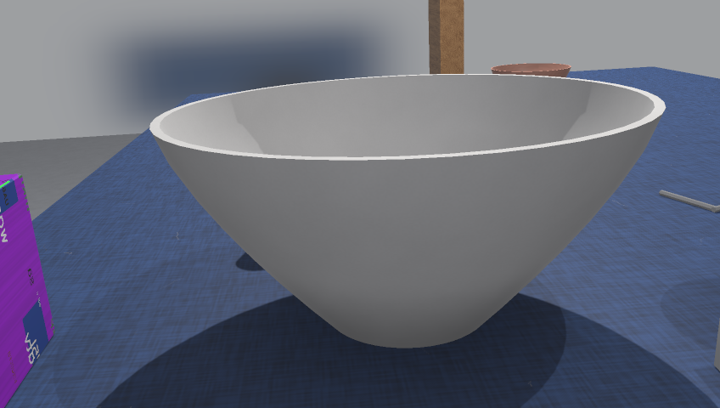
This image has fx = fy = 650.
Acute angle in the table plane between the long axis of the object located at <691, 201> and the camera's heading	22 deg
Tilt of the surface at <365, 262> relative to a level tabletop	57 deg
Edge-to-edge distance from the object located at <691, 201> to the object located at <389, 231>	14.7 centimetres
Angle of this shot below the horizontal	17 deg
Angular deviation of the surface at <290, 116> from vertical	28 deg
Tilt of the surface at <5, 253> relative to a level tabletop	90 deg
